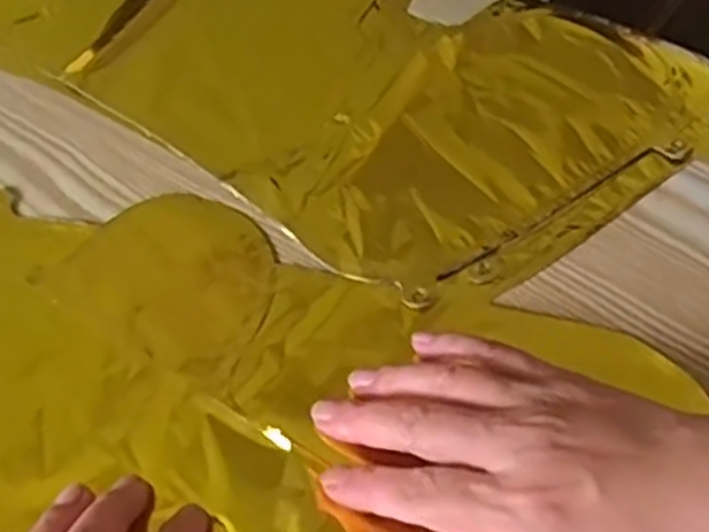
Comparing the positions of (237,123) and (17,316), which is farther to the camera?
(237,123)

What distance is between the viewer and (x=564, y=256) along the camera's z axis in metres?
0.386

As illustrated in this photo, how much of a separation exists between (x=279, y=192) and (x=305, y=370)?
0.091 meters

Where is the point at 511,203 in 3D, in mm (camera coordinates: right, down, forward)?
(75, -30, 399)

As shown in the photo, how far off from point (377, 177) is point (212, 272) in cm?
9.0

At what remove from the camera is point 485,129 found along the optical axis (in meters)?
0.419

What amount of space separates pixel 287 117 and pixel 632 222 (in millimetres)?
177

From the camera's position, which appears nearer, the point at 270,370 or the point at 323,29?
the point at 270,370

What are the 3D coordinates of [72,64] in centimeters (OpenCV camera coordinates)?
(-15.4, -11.0, 45.4)

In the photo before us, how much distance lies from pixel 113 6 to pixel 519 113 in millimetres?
243

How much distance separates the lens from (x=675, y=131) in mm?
420

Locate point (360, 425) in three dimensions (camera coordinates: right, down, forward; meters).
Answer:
(0.002, 0.061, 0.324)

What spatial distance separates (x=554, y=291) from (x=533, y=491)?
4.82 inches

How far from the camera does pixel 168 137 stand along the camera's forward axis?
1.410ft

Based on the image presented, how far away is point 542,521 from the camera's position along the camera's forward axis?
0.275 meters

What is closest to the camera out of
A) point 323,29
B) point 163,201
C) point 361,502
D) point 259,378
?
point 361,502

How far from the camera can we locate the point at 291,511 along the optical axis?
323mm

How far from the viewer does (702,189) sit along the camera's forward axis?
0.406 metres

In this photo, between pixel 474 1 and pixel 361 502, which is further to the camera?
pixel 474 1

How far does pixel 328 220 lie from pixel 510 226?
86 millimetres

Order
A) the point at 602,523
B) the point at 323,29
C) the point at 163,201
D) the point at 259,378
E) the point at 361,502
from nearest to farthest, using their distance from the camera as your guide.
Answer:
1. the point at 602,523
2. the point at 361,502
3. the point at 259,378
4. the point at 163,201
5. the point at 323,29

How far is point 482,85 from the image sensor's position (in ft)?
1.428

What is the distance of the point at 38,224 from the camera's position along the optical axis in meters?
0.401
